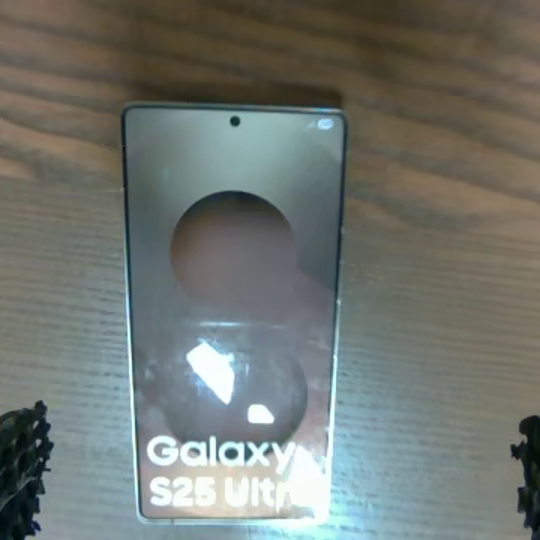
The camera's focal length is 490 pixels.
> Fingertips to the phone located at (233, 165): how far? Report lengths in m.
0.101 m
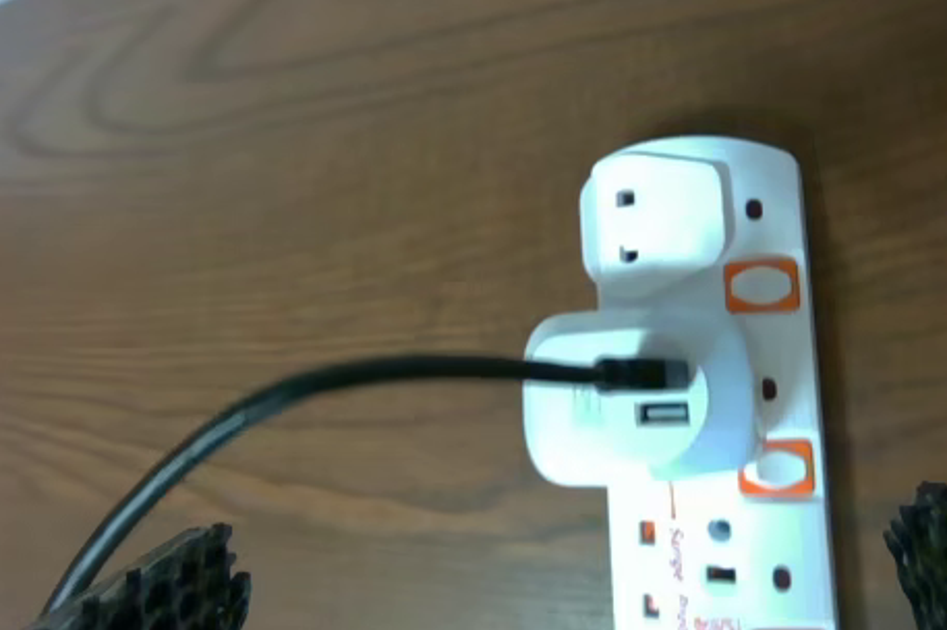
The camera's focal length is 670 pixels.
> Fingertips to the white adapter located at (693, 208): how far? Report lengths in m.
0.139 m
